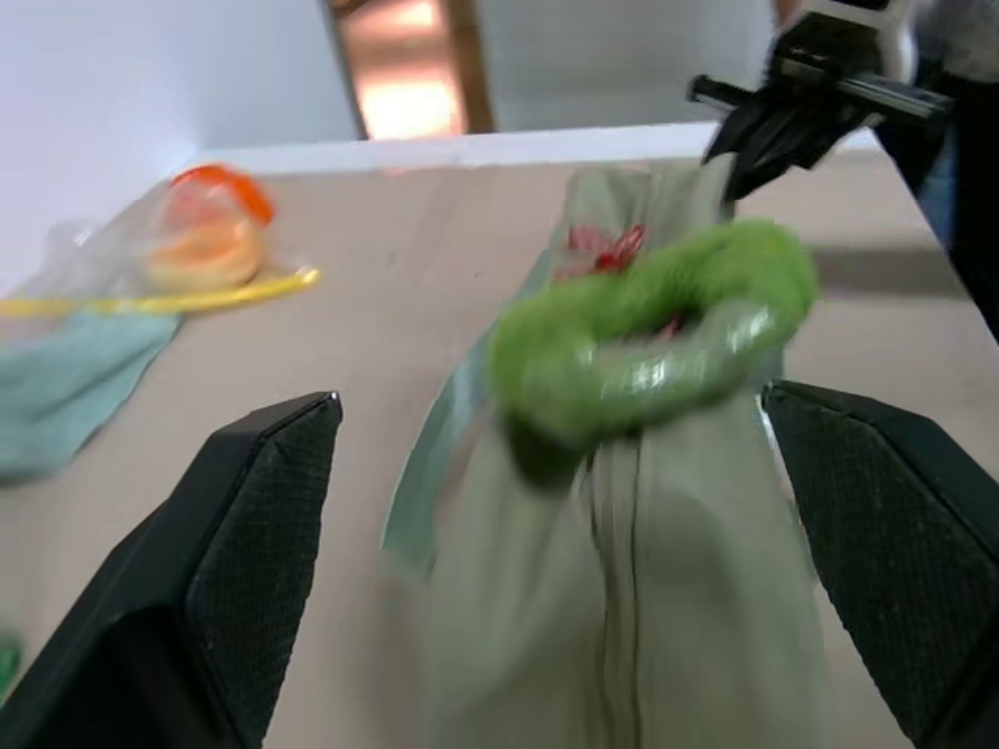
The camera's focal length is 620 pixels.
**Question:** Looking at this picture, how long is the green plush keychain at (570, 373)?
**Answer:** 8 centimeters

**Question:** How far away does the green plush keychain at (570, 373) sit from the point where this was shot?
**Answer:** 14 centimeters

